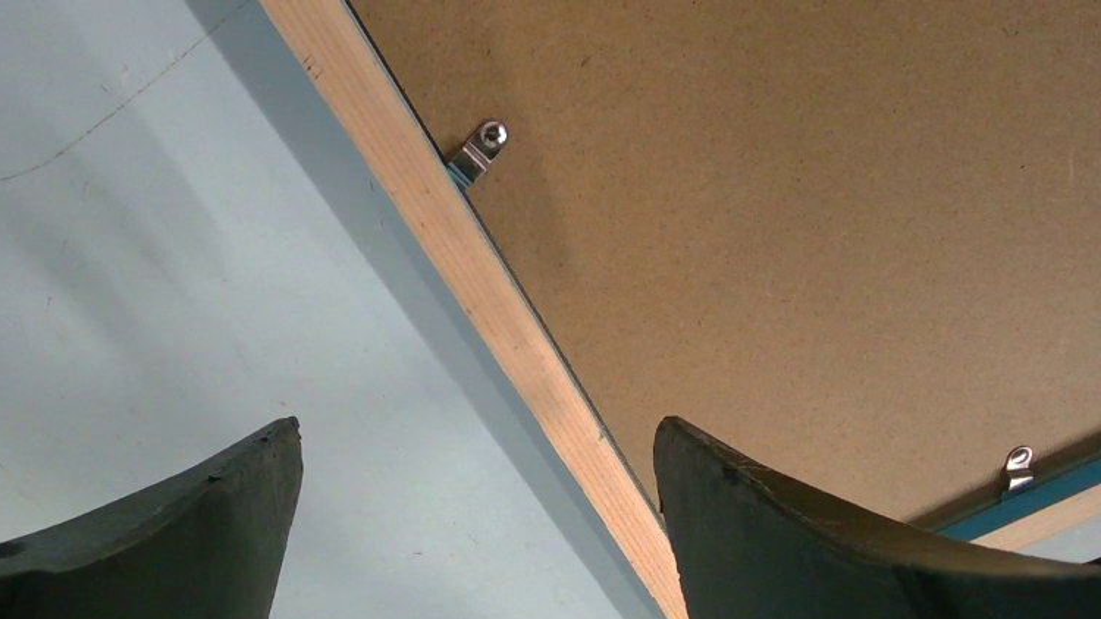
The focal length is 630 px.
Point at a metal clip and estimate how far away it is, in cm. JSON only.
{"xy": [471, 160], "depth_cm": 15.6}
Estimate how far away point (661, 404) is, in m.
0.20
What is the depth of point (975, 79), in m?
0.16
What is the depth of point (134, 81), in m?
0.15
